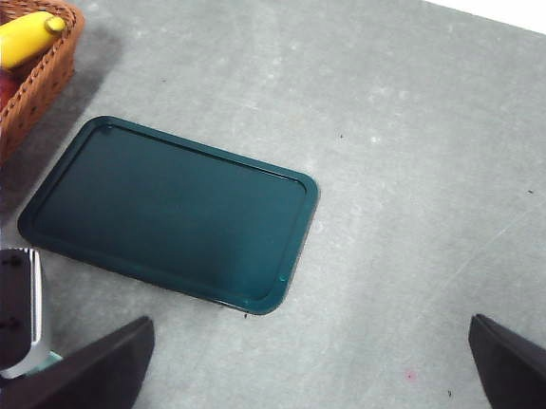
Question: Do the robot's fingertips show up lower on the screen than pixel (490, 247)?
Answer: yes

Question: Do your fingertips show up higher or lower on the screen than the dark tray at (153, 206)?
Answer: lower

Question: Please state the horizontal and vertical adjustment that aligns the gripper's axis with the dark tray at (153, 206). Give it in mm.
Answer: left by 162 millimeters; down by 67 millimeters

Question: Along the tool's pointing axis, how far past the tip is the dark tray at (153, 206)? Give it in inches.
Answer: 12.3 inches

